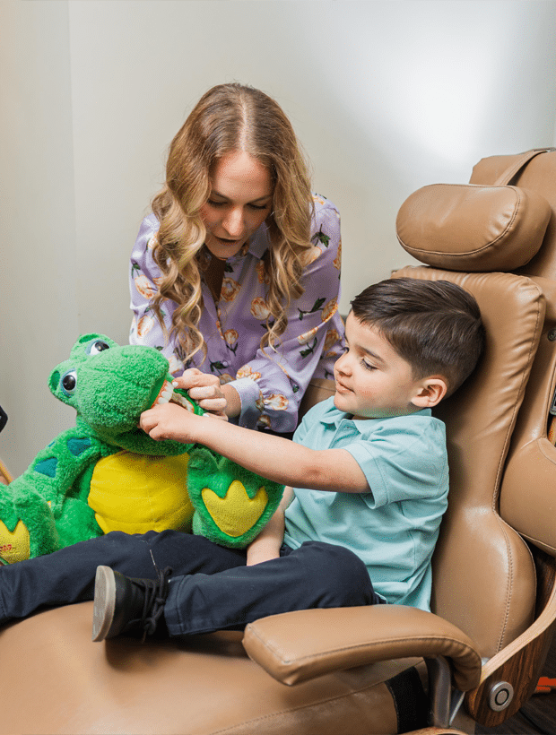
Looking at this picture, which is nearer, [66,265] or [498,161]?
[498,161]

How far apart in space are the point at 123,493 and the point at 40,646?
0.23 m

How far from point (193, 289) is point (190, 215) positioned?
172 millimetres

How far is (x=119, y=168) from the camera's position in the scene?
5.82 feet

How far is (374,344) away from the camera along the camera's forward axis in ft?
3.19

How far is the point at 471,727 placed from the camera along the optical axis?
84 centimetres

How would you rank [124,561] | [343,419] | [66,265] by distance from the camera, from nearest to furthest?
[124,561] → [343,419] → [66,265]

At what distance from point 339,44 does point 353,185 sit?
0.45 m

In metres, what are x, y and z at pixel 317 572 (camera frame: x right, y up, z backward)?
(0.05, -0.29, -0.83)

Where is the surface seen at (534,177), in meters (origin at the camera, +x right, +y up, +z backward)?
(0.49, 0.36, -1.14)

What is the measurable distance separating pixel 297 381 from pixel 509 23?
67.8 inches

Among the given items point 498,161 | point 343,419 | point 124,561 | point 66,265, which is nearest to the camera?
point 124,561

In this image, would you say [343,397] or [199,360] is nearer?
[343,397]

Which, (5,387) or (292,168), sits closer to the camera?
(292,168)

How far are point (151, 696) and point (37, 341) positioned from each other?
1.42 m

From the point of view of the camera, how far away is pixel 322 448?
106 centimetres

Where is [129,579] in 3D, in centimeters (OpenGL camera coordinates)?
(-19, -28, -77)

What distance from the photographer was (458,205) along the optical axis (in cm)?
108

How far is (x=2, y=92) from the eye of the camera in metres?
1.64

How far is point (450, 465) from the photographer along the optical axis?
1030 millimetres

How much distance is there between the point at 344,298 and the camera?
2.24 metres

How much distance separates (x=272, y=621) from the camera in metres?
0.66

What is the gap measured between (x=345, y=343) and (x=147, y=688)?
94cm
